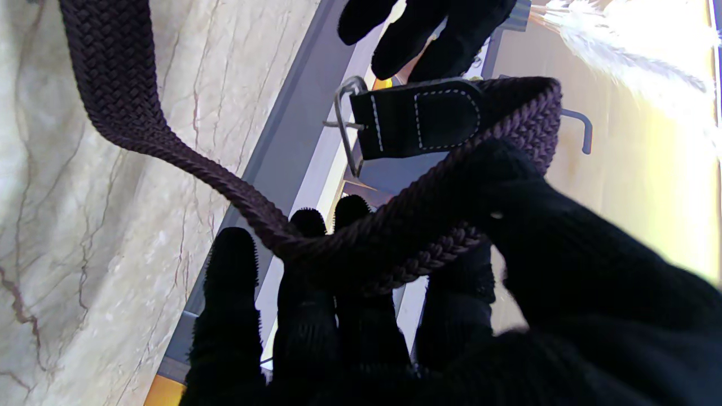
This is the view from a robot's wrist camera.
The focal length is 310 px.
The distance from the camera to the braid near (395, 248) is 9.2 cm.
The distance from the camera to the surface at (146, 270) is 28.6 cm.
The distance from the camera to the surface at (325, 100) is 46.8 cm.
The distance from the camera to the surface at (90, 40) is 13.8 cm.
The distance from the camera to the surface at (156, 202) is 26.9 cm.
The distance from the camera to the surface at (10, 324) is 17.2 cm.
